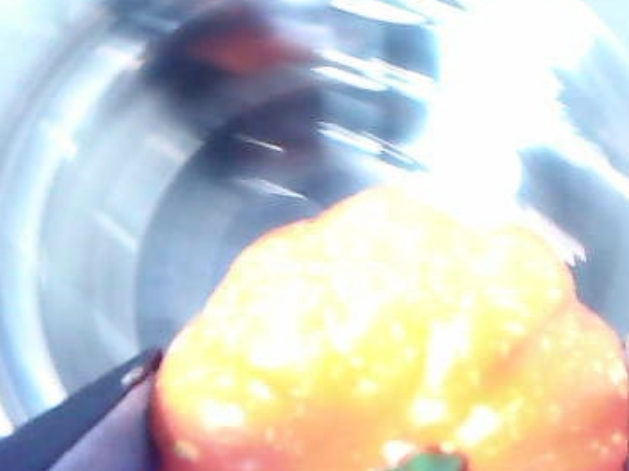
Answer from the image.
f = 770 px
Please report the distance between the lens and the orange-red pumpkin at x=395, y=401. I need it in inches. Tell me briefly.
Approximately 3.9 in.
Give the depth of point x=271, y=79 relative to the camera. I need it in inches. Tell me briefly.
Approximately 14.1 in.
closest to cam between point x=172, y=417 and point x=305, y=168? Tell me briefly.
Should be point x=172, y=417.
Please report the distance between the lens and point x=268, y=124. I need it in inches. Tell me briefly.
Estimated at 14.5 in.
Quick sanity check: point x=187, y=319 more than 11 in out from the camera?
yes
